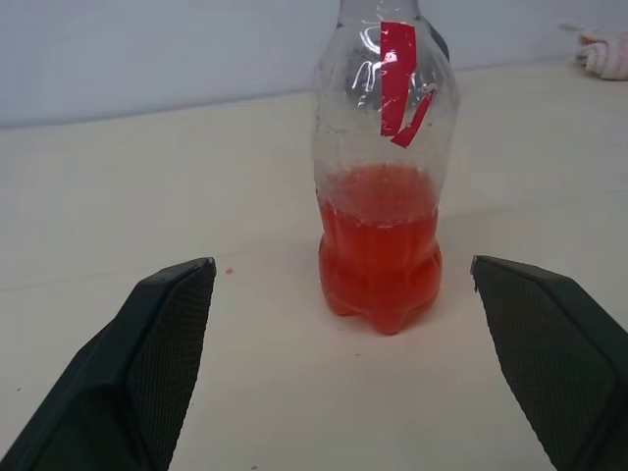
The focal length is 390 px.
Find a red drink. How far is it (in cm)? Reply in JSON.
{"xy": [378, 254], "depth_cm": 16.0}
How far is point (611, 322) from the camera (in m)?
0.064
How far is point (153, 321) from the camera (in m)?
0.066
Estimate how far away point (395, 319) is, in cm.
17.8
